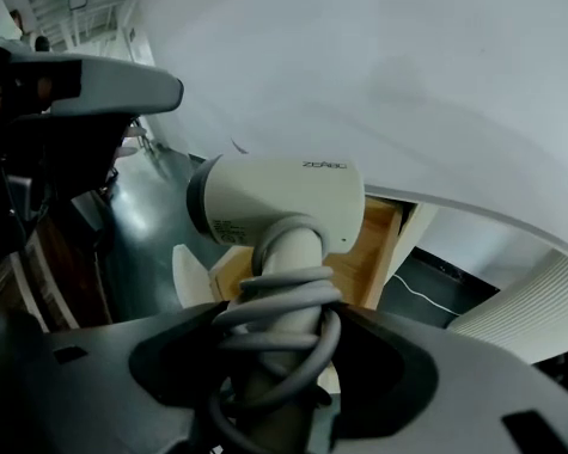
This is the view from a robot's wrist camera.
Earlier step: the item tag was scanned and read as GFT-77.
(1) What is the range offset of the surface at <333, 116> behind the surface at <214, 198>?
Solution: The surface at <333, 116> is 0.602 m farther back.
(2) Distance, the hair dryer @ <280, 201> to the surface at <333, 116>?
Solution: Around 0.807 m.
(3) What's the range from the camera to the hair dryer @ <280, 201>?
Solution: 0.106 m.
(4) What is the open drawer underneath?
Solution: The open drawer is under the white tabletop.
(5) The surface at <164, 240> is how far from the camera?
Solution: 1.389 m, roughly.
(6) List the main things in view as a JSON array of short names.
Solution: ["hair dryer", "grey cord", "open wooden drawer", "white table", "gripper", "white cable", "dark floor"]
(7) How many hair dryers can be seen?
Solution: There is one hair dryer.
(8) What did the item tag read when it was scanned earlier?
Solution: The item tag read GFT-77.
